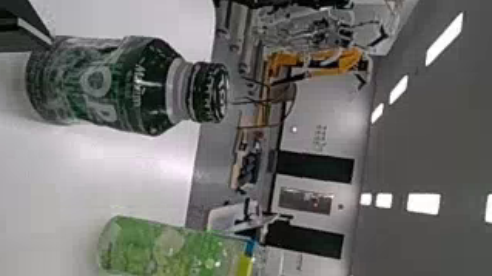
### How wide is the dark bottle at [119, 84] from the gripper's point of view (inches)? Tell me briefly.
Width-wise, the dark bottle at [119, 84] comes in at 2.2 in.

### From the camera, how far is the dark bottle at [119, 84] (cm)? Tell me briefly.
Measured from the camera, the dark bottle at [119, 84] is 19.5 cm away.

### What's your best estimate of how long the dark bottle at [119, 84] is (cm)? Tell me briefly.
From one end to the other, the dark bottle at [119, 84] is roughly 13.5 cm.

